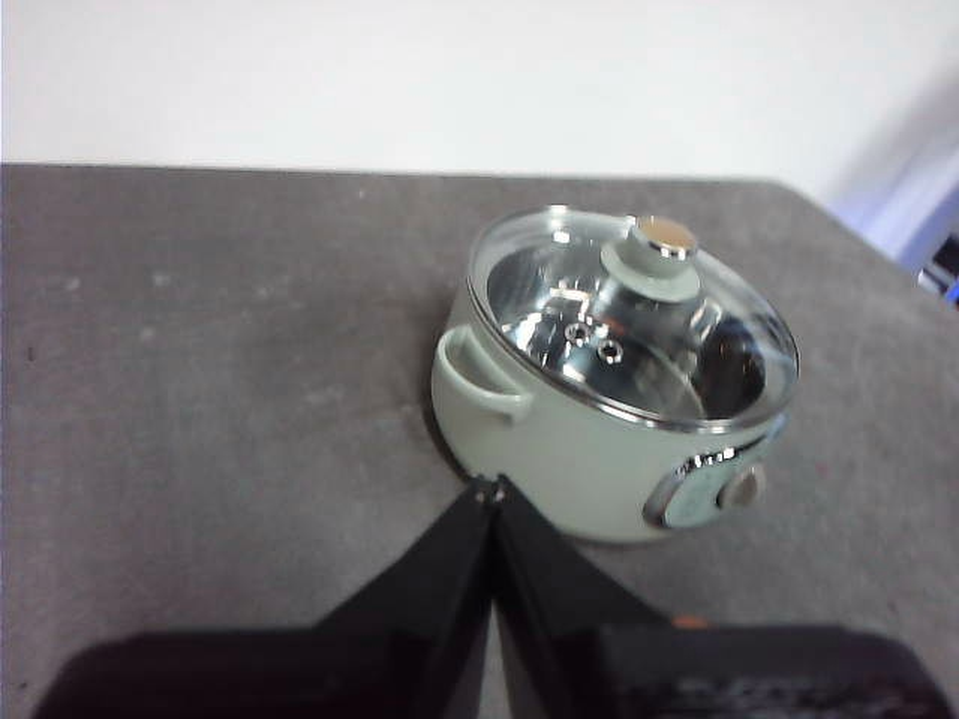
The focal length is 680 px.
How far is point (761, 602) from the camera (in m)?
0.478
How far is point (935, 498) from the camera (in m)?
0.609
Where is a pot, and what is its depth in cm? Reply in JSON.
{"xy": [654, 438], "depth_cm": 38.7}
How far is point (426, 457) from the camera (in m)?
0.501
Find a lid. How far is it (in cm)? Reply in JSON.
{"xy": [580, 318], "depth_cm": 55.9}
